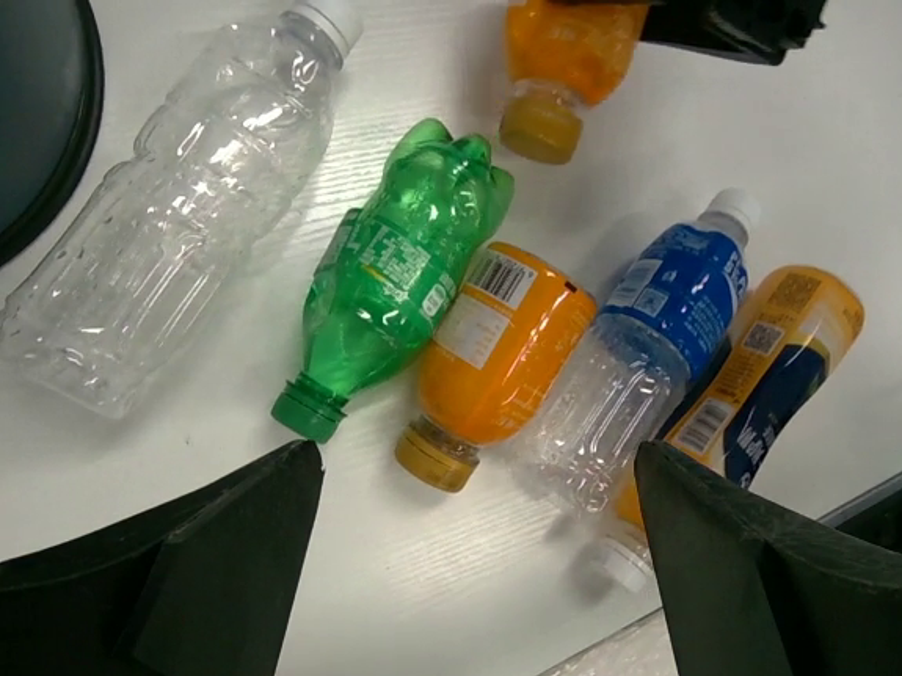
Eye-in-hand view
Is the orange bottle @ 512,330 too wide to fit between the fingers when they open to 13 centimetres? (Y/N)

N.

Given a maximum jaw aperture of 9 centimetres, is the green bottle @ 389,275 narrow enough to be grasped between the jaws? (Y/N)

Y.

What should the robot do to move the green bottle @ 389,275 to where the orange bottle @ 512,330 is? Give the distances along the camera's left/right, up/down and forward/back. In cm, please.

Right by 5.3 centimetres, down by 2.3 centimetres and forward by 1.0 centimetres.

